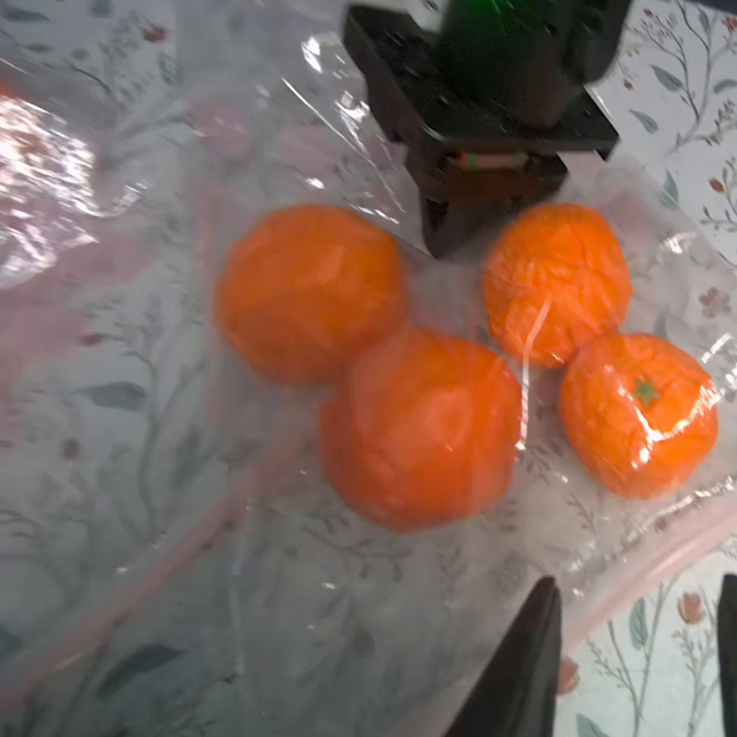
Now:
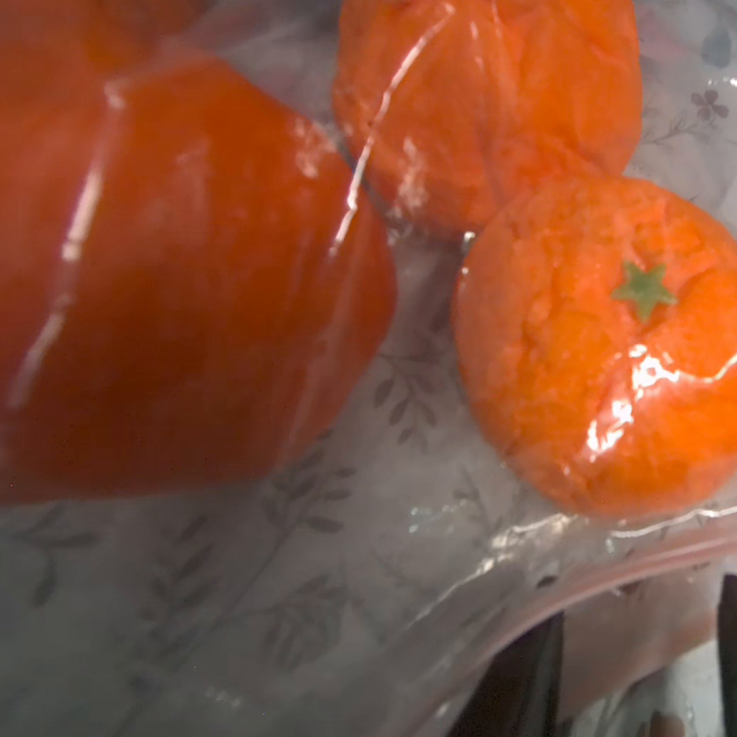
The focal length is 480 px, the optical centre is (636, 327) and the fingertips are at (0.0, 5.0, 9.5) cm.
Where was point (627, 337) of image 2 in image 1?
[637, 419]
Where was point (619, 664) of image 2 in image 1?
[660, 569]
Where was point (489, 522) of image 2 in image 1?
[587, 515]
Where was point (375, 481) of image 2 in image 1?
[527, 503]
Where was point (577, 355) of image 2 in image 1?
[619, 425]
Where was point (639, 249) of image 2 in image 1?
[642, 372]
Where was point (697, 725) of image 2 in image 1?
[706, 596]
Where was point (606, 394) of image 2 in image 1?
[634, 441]
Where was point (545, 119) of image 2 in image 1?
[582, 315]
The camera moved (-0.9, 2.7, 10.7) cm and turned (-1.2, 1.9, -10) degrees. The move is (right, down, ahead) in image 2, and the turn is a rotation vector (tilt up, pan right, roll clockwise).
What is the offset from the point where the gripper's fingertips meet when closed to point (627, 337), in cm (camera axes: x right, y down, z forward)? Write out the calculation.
Match in image 1: (637, 419)
Lens distortion: small, but non-square pixels can throw off triangulation
Depth: about 8.2 cm
Right of the camera = (x - centre x) * depth / focal length = (627 - 636) * 8.2 / 480 = -0.2 cm
Down from the camera = (y - centre y) * depth / focal length = (337 - 327) * 8.2 / 480 = 0.2 cm
From the fingertips = (right, down, depth) - fingertips = (-0.2, 0.2, 8.2) - (0.0, 5.0, 9.5) = (-0.2, -4.8, -1.3) cm
Would the fingertips close on that exact spot? no
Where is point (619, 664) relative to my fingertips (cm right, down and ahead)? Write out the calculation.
Match in image 1: (660, 569)
Lens distortion: small
Without the rotation = (660, 569) rotated by (1.2, -1.9, 10) degrees = (603, 556)
Shift in y = 556 - 664 = -108 px
Pixels from centre = 556 - 327 = 229 px
Depth = (focal length * move down - pixels from centre * move ahead) / shift = (480 * 2.7 - 229 * 10.7) / (-108) = (1296 - 2450.3) / (-108) = -1154.3 / (-108) = 10.7 cm
Right of the camera: about -0.4 cm
Down from the camera: about 7.1 cm
From the fingertips = (right, down, depth) - fingertips = (-0.4, 7.1, 10.7) - (0.0, 5.0, 9.5) = (-0.4, 2.1, 1.2) cm
Would the fingertips close on that exact spot? no
